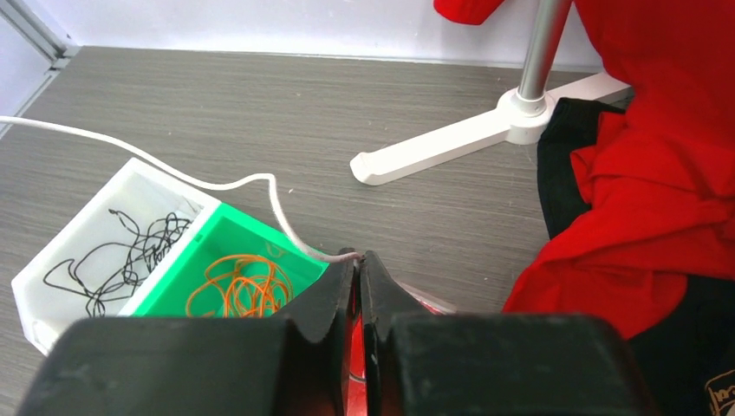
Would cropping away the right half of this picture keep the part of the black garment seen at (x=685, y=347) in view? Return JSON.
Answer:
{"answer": "no"}
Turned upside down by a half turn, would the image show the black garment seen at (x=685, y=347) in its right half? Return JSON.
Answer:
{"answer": "no"}
